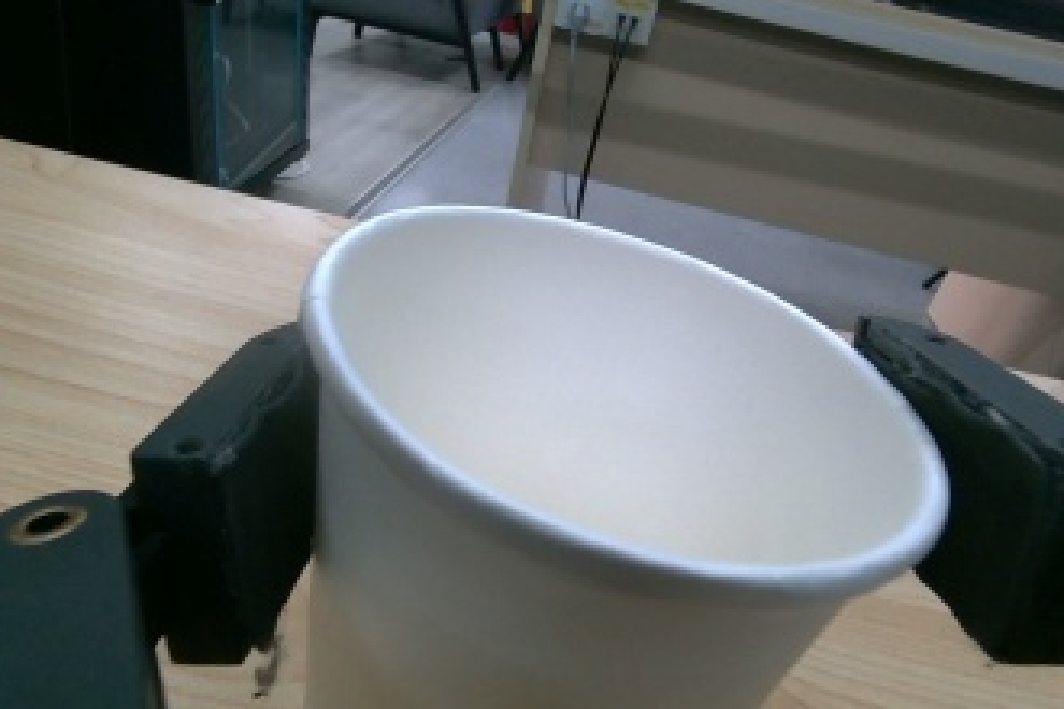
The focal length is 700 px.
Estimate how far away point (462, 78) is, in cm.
316.2
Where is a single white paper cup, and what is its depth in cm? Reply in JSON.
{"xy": [614, 481], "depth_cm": 10.6}
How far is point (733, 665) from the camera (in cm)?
6.1
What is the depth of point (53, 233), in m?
0.250
